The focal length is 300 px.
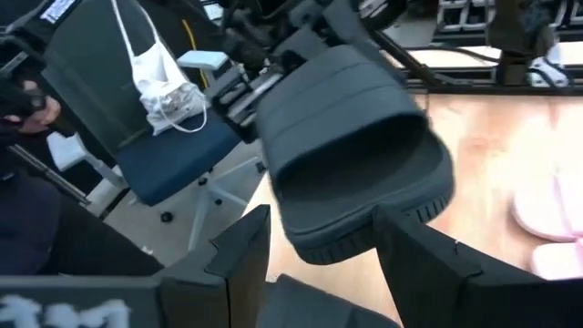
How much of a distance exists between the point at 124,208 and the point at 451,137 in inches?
85.09

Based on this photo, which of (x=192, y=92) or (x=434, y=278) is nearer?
(x=434, y=278)

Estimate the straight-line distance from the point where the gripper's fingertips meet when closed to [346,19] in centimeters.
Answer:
15.1

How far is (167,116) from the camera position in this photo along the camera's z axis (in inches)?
52.16

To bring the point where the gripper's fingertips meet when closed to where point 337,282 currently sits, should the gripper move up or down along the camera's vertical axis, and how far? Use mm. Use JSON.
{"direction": "down", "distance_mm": 158}

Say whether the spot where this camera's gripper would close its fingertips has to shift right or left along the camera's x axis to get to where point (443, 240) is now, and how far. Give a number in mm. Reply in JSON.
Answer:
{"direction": "right", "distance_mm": 27}

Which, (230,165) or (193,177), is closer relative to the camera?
(193,177)

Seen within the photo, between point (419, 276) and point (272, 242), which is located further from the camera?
point (272, 242)

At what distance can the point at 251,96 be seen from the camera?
0.221 m

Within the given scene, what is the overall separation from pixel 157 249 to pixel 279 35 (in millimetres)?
1815

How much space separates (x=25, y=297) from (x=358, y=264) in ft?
1.518

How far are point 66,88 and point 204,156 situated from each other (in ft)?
2.450

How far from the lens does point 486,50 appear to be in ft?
2.236

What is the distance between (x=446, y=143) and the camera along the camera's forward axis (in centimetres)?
55.5

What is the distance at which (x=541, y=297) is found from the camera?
41mm

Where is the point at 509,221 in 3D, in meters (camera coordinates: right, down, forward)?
(0.322, 0.082, 0.431)

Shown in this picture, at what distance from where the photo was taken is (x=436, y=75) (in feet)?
2.101

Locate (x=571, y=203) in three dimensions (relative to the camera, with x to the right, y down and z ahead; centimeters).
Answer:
(36.8, 4.8, 38.3)

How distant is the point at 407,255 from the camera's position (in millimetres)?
79

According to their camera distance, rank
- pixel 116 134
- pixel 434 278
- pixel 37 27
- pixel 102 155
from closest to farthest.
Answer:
pixel 434 278
pixel 37 27
pixel 116 134
pixel 102 155

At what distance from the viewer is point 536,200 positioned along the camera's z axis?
412mm

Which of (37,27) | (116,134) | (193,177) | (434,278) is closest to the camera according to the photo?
(434,278)

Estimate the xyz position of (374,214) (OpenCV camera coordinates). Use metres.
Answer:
(0.031, 0.018, 0.110)

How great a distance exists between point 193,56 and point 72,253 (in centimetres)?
90.8

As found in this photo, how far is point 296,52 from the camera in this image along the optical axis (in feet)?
0.646

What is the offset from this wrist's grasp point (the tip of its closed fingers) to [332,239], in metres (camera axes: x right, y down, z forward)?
(0.005, 0.010, 0.006)

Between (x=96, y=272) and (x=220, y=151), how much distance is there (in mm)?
612
